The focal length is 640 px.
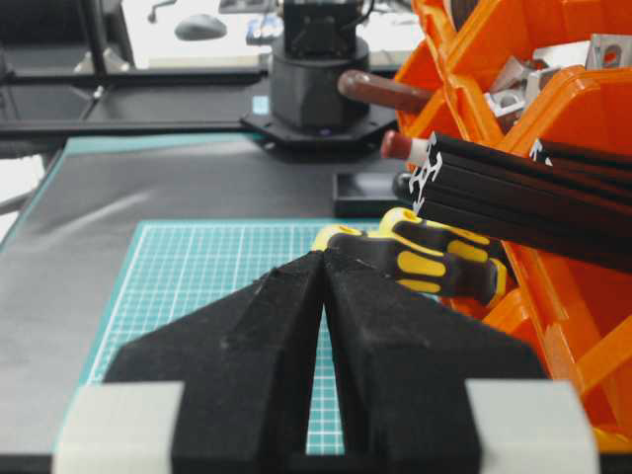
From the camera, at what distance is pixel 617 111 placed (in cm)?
21.4

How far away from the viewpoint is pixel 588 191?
0.199 m

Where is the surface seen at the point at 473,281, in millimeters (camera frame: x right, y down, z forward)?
(79, 18, 316)

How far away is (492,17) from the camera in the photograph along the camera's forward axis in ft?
0.971

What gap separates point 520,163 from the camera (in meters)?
0.194

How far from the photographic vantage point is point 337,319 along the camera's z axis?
0.127m

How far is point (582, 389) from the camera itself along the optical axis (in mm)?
157

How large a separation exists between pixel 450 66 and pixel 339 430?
0.253m

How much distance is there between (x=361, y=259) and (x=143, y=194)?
0.432 m

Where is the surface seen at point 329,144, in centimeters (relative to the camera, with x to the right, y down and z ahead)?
(2.0, -11.6, 72.9)

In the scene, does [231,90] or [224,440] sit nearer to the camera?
[224,440]

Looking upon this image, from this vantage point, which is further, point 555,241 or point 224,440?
point 555,241

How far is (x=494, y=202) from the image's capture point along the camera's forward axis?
19.1cm

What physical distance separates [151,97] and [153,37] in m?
0.270

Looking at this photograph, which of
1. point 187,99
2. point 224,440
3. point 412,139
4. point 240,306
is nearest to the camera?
point 224,440

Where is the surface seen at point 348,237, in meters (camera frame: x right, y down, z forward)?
(0.017, -0.004, 0.305)

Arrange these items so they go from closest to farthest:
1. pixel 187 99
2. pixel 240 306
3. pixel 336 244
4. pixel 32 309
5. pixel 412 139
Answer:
pixel 240 306 → pixel 336 244 → pixel 412 139 → pixel 32 309 → pixel 187 99

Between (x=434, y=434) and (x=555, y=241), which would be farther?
(x=555, y=241)

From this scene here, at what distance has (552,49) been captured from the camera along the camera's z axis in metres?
0.288

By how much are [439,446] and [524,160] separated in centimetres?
14.9

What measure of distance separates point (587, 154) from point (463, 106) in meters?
0.093

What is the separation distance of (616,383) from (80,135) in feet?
2.375

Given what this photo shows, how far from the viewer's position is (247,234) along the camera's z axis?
0.623 meters
